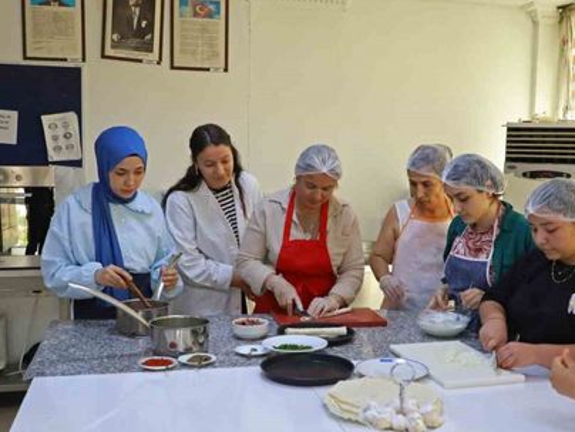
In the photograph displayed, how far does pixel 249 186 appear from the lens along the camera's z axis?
2831 mm

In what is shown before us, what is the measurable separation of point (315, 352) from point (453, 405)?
0.45 meters

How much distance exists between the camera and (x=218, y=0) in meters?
3.66

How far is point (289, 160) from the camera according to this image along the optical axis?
3.82 m

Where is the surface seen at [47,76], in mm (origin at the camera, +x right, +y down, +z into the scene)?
(-1356, -797, 3613)

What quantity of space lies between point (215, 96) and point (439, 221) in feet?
6.00

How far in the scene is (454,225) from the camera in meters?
2.17

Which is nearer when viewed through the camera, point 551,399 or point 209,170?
point 551,399

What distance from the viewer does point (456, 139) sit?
4.02 metres

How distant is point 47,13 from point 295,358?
9.19 ft

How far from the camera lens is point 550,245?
5.35 feet

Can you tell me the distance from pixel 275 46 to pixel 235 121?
53 centimetres

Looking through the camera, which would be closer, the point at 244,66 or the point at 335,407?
the point at 335,407

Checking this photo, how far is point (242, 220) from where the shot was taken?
275cm

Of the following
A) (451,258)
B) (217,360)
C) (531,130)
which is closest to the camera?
(217,360)

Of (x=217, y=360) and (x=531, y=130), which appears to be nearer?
(x=217, y=360)

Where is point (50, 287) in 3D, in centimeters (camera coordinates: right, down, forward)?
(-77, 23, 210)

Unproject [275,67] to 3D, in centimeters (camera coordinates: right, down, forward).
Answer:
(-7, -91, 377)

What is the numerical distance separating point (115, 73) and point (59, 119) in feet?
1.36

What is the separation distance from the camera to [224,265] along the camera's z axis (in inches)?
103

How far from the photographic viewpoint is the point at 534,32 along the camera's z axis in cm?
401

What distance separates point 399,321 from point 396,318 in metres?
0.04

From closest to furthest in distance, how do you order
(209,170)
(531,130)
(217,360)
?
(217,360) → (209,170) → (531,130)
